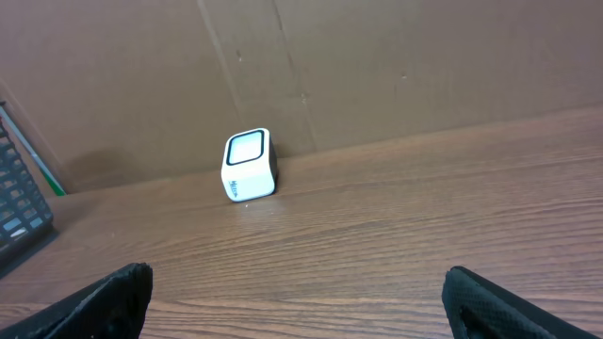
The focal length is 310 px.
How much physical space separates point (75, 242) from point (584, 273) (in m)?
0.76

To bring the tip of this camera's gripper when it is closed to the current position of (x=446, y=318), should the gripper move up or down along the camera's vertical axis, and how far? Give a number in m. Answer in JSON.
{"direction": "down", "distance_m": 0.093}

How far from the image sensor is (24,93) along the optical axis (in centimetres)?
76.6

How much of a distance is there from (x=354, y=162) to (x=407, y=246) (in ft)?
0.79

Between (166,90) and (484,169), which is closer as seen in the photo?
(484,169)

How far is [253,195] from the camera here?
537 millimetres

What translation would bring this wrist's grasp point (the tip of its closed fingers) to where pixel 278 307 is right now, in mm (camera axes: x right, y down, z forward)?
(-21, 111, 223)

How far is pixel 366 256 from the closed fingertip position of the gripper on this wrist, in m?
0.27

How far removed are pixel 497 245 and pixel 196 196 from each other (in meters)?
0.52

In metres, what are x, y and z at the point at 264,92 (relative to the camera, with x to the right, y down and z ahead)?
(-0.070, -0.153, 0.620)

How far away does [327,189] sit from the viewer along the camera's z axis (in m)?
0.50

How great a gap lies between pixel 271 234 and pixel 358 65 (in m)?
0.34

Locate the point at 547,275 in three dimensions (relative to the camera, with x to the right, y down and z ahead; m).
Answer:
(0.217, 0.094, 0.264)

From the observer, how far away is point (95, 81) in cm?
69.9

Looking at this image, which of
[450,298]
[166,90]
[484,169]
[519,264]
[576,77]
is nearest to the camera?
[450,298]

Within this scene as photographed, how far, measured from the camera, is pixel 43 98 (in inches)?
29.88

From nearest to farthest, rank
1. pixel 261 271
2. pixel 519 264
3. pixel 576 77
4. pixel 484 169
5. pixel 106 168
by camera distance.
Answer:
1. pixel 519 264
2. pixel 261 271
3. pixel 484 169
4. pixel 576 77
5. pixel 106 168

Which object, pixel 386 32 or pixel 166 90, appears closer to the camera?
pixel 386 32

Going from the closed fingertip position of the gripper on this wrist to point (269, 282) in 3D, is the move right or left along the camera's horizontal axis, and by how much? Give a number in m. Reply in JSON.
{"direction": "left", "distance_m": 0.033}

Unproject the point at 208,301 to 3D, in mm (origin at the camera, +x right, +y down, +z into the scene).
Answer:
(-105, 155, 353)

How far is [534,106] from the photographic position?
0.52 metres

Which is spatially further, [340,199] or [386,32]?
[386,32]

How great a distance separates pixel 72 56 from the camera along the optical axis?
681 millimetres

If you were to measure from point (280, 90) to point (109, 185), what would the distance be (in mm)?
587

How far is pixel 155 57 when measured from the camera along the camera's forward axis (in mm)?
636

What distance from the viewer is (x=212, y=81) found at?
0.63 meters

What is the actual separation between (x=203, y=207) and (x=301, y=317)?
334 millimetres
